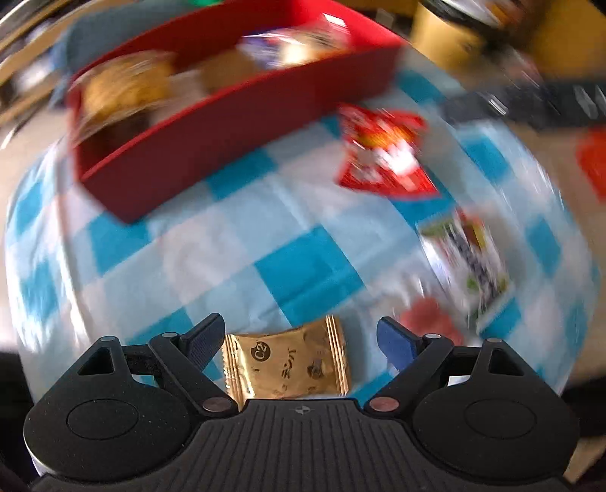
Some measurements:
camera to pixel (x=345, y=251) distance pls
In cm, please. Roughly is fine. 19
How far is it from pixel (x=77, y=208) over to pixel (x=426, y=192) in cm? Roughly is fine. 29
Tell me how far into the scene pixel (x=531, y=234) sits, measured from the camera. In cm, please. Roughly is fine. 21
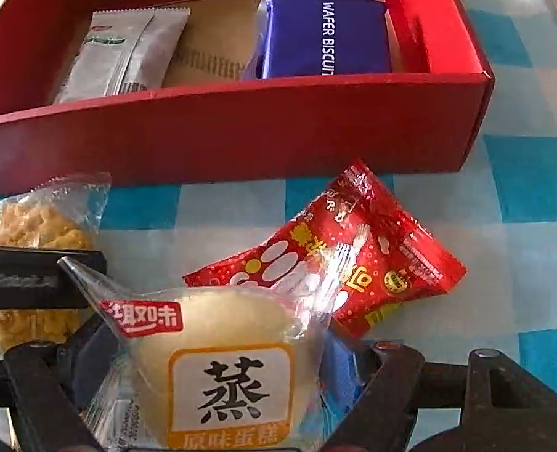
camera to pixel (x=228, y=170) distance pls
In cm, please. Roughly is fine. 23
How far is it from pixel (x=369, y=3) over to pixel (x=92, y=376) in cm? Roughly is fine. 24
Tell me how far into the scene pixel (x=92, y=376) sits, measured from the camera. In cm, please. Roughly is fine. 10
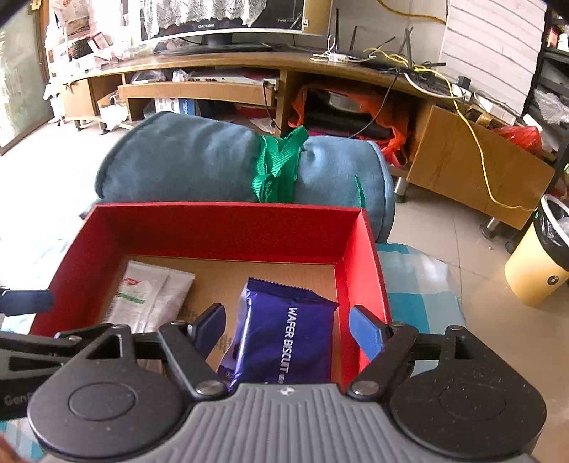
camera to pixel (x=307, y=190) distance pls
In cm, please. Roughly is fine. 28
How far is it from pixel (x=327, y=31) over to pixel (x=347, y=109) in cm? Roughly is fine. 29
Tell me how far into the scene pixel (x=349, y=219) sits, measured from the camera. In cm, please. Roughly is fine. 24
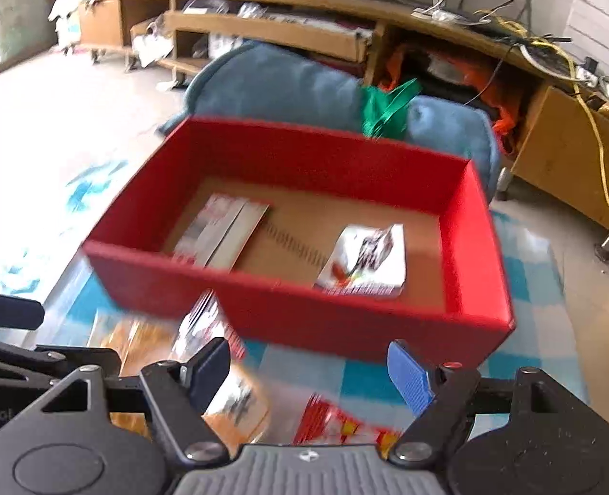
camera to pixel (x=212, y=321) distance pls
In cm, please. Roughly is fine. 18
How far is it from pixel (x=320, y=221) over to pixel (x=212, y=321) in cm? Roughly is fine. 17
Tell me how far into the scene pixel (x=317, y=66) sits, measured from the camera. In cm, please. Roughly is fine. 43
